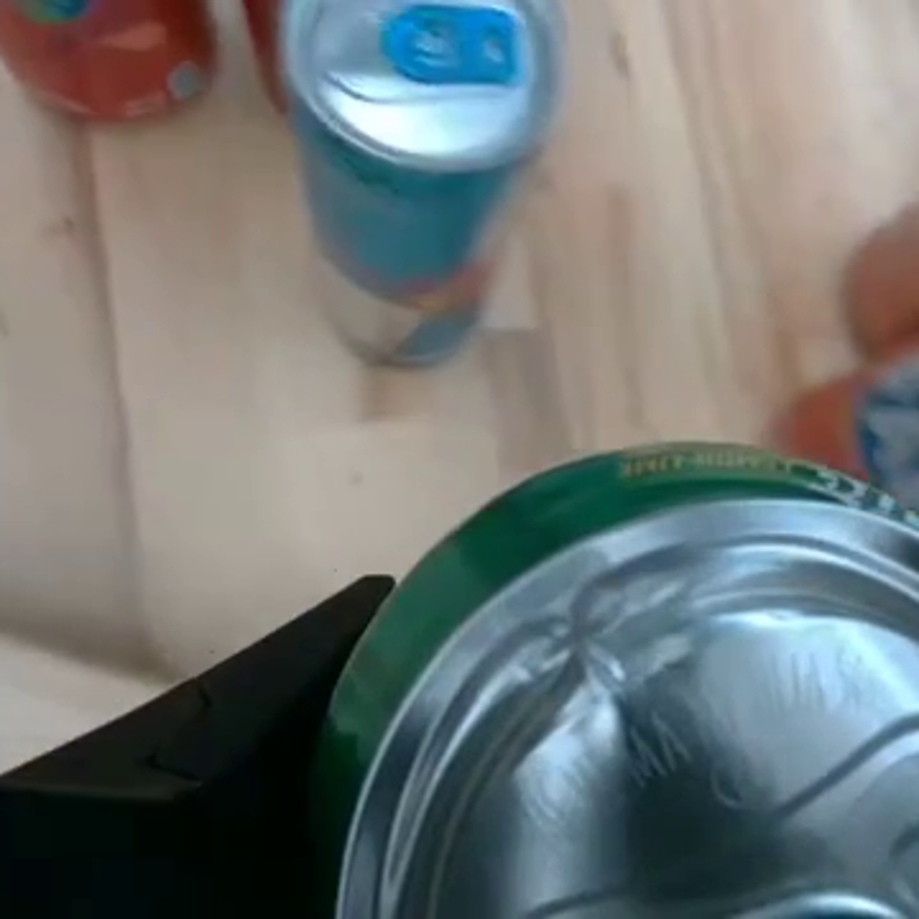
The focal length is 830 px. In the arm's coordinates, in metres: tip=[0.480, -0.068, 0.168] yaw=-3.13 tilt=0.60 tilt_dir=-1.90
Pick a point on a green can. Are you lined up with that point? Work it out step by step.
Green can: pixel (749, 716)
Going straight down, the gripper lands at: (657, 607)
Gap right in the picture: about -0.011 m (as if seen from straight overhead; perspective puts the point's pixel right of the landing spot)
Gap up in the picture: about -0.009 m
Picture right, in the arm's axes = (cos(yaw), sin(yaw)) = (cos(-3.13), sin(-3.13)) = (-1.000, -0.012)
Picture up, in the arm's axes = (-sin(yaw), cos(yaw)) = (0.012, -1.000)
Move = gap right * picture right + gap up * picture up = -0.011 * (-1.000, -0.012) + (-0.009) * (0.012, -1.000) = (0.011, 0.009) m
New position = tip + move = (0.480, -0.068) + (0.011, 0.009) = (0.491, -0.059) m
Length of the move = sqrt(0.011^2 + 0.009^2) = 0.014 m
Lined up (within 0.02 m)? 0.014 < 0.02, so yes
